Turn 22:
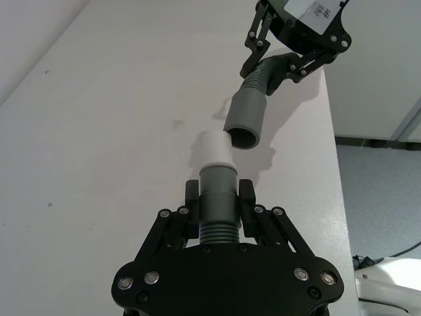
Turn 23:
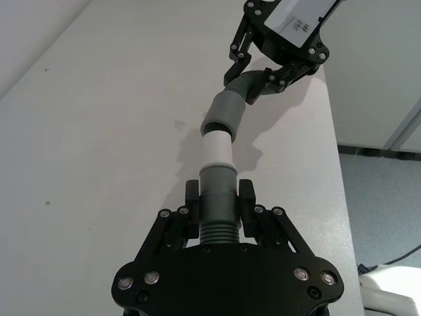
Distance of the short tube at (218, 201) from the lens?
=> It's roughly 15.6 centimetres from the lens.
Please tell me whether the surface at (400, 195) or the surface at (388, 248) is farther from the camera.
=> I think the surface at (400, 195).
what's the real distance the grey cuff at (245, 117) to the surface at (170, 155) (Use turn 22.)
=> About 17.3 centimetres, straight-line.
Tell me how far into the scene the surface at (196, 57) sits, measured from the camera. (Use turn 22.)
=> It's roughly 48.8 centimetres from the lens.
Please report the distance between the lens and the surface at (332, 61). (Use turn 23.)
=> The depth is 85.7 centimetres.
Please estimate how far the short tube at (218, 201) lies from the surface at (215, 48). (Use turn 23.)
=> Straight line: 43.4 centimetres.
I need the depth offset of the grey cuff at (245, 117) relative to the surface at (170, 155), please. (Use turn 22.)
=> I'd say -15.2 centimetres.
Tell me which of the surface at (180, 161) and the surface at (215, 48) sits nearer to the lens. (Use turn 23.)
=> That's the surface at (180, 161).
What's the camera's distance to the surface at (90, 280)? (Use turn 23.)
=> Depth: 22.9 centimetres.
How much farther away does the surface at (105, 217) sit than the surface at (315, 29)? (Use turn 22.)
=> Close to 5.0 centimetres.
